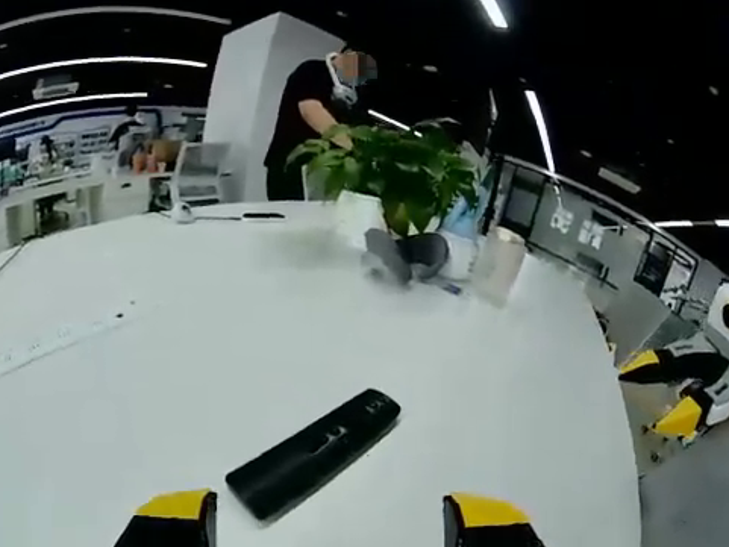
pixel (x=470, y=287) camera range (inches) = 25.2
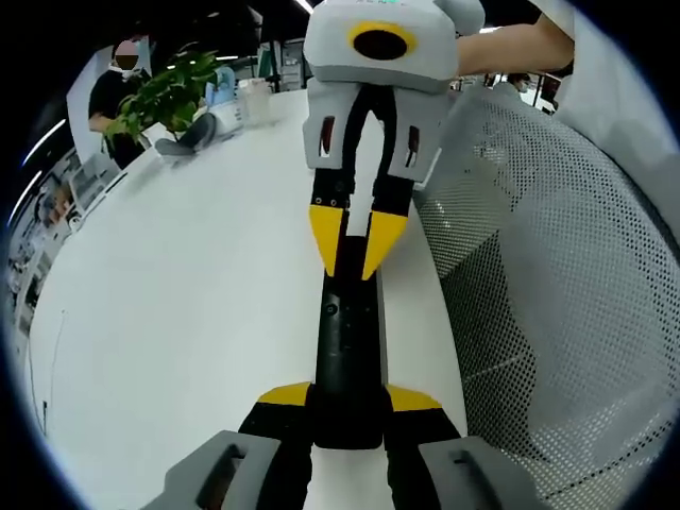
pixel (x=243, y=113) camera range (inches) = 16.0
